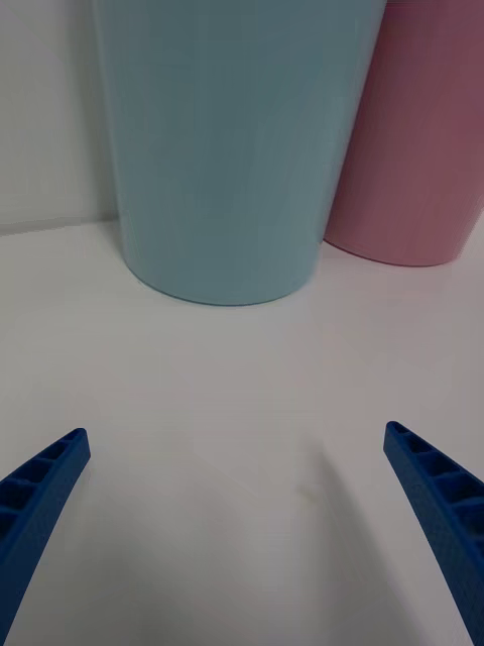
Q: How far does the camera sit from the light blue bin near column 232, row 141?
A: about 19cm
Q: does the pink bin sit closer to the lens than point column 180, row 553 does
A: no
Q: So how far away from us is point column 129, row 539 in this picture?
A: about 14cm
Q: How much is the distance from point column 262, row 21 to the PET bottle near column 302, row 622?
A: I don't see any PET bottle in this image.
